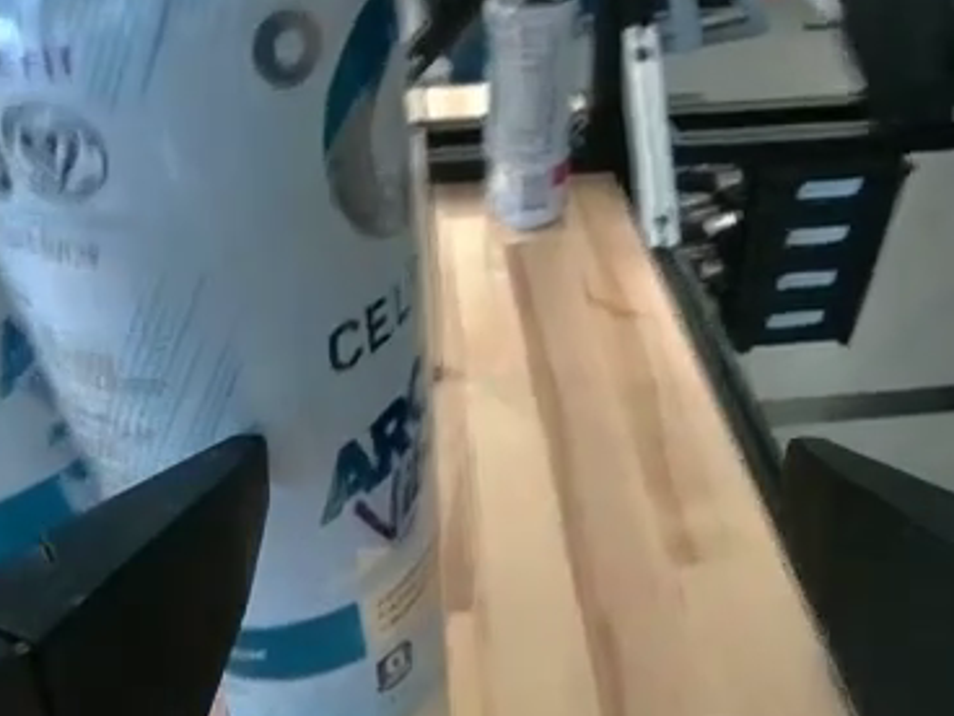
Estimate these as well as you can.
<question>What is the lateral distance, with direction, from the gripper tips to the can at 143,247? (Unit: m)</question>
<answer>left by 0.045</answer>
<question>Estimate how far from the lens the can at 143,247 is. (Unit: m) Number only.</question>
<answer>0.094</answer>
